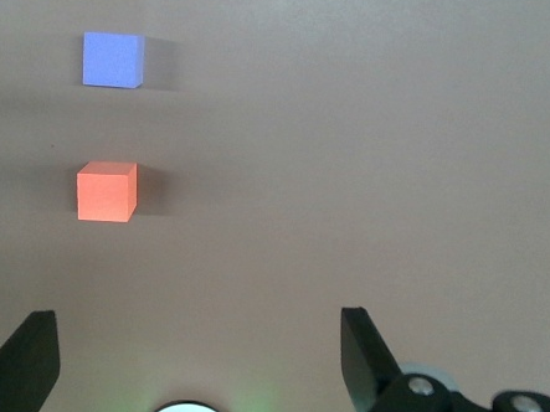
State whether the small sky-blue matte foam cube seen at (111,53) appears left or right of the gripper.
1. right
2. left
2
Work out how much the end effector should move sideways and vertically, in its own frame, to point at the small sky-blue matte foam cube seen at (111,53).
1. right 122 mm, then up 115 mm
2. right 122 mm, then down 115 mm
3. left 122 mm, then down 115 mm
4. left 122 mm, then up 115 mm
4
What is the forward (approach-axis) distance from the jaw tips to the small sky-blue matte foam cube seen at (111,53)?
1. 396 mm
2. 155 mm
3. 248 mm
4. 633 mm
1
